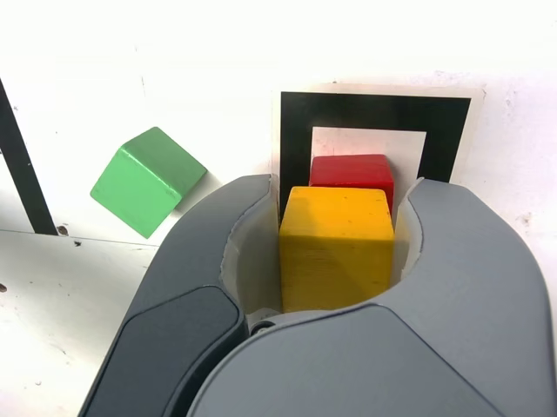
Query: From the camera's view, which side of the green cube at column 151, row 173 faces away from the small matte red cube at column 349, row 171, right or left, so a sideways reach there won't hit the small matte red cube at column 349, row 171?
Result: Left.
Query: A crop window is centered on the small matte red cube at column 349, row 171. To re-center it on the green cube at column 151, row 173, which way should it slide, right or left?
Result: Left.
